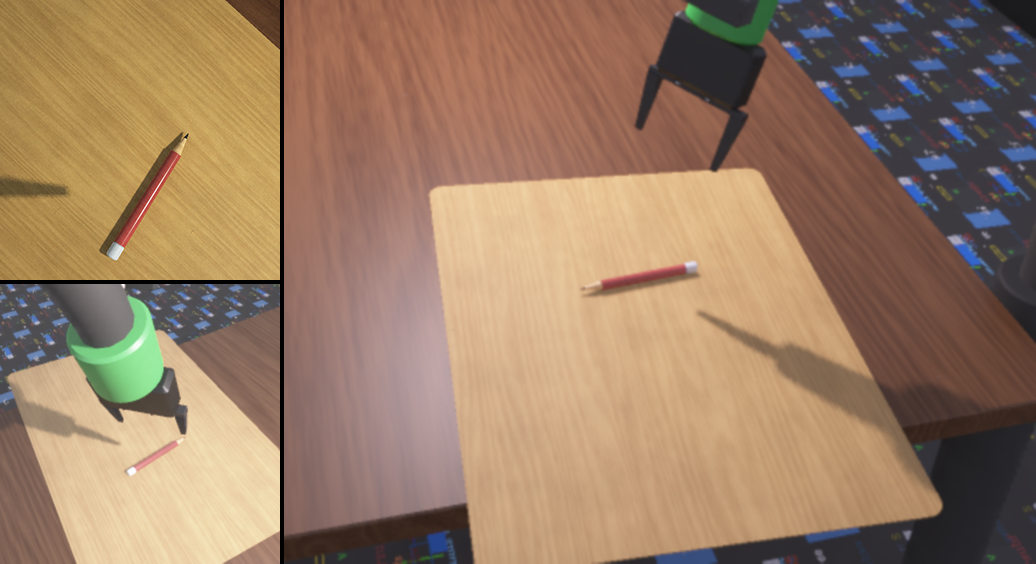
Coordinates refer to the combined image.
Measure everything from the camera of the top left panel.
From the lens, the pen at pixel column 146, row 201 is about 11.1 in away.
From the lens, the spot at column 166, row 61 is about 12.5 in away.
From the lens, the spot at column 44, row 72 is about 11.9 in away.
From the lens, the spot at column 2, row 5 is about 12.2 in away.
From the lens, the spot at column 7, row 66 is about 11.8 in away.
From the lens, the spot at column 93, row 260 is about 11.0 in away.
